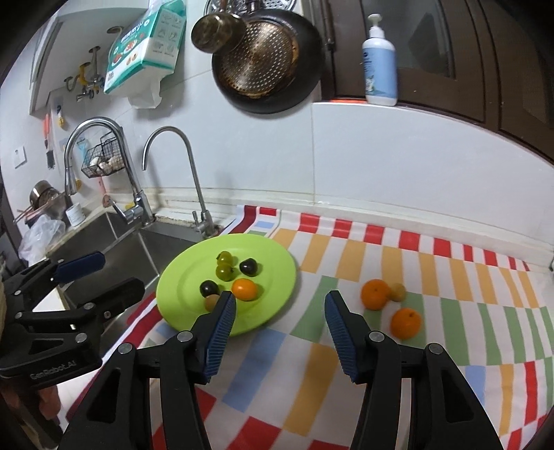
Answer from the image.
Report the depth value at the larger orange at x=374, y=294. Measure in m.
About 0.243 metres.

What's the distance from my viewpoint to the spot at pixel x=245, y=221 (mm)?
About 482 millimetres.

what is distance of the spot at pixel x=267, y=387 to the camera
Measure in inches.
About 7.3 inches.

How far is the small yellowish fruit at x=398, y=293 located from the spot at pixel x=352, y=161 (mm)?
About 243 millimetres.

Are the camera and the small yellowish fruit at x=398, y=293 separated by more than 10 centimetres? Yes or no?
Yes.

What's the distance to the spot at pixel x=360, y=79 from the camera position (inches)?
About 12.3 inches.

